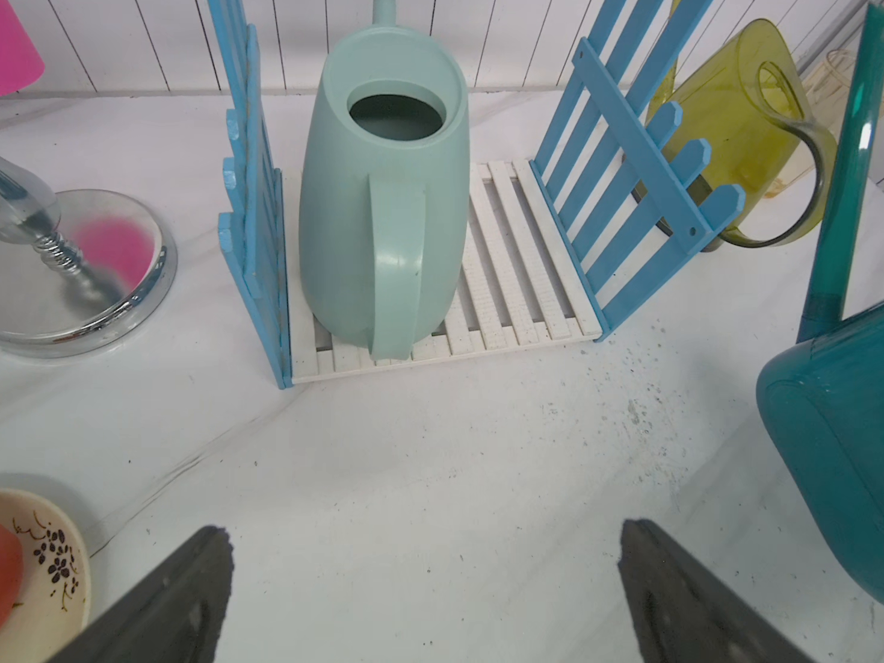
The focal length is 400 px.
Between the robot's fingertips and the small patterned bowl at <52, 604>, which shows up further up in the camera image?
the robot's fingertips
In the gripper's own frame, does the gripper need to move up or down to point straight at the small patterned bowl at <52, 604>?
down
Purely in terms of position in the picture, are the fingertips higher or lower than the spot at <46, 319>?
lower
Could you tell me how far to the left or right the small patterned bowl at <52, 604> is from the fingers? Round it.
21 centimetres left
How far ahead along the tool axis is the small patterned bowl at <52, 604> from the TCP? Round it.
7 centimetres
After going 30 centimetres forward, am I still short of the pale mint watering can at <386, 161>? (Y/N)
N
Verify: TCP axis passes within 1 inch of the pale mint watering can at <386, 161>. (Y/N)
N
